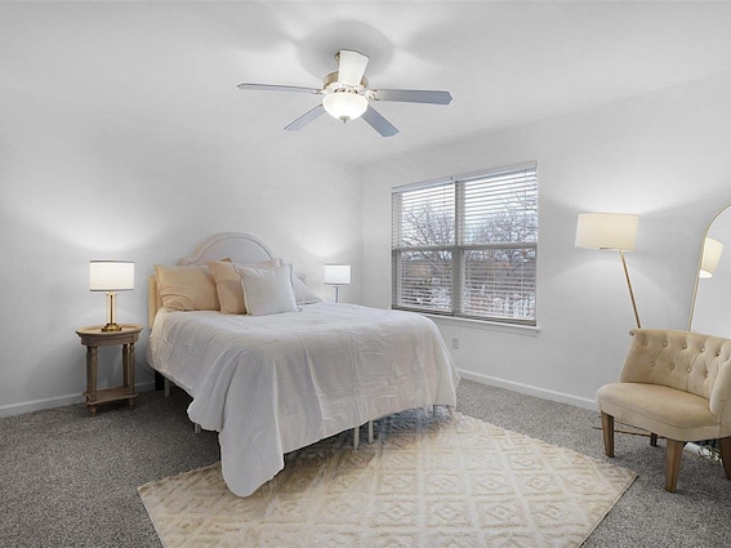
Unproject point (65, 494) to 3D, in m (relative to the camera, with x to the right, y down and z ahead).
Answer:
(-1.51, 1.11, 2.12)

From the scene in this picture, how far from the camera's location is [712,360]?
93.6 inches

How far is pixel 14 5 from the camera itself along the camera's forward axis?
2173 millimetres

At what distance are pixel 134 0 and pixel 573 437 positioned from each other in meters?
3.64

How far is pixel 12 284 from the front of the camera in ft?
10.7

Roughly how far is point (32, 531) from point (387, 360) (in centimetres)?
191

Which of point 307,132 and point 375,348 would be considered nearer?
point 375,348

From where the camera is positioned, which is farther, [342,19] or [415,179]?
[415,179]

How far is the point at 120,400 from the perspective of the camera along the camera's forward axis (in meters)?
3.45

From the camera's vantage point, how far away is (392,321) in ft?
9.58

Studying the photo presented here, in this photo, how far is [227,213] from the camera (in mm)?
4399

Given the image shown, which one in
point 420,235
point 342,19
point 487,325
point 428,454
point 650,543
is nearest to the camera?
point 650,543

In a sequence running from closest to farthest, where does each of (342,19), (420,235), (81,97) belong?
(342,19)
(81,97)
(420,235)

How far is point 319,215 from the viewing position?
5110 millimetres

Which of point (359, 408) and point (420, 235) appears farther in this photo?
point (420, 235)

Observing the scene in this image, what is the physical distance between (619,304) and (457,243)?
1.68 meters

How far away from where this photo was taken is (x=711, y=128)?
2828 mm

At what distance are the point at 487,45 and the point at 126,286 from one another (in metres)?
3.07

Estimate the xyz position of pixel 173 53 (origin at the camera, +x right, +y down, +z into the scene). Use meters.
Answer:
(-1.18, -1.36, 2.59)

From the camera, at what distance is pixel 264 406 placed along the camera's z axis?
2.11 metres

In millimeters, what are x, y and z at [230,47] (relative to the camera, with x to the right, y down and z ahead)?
(-802, -1347, 2493)

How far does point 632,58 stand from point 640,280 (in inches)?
61.5

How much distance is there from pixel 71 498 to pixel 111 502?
22 centimetres
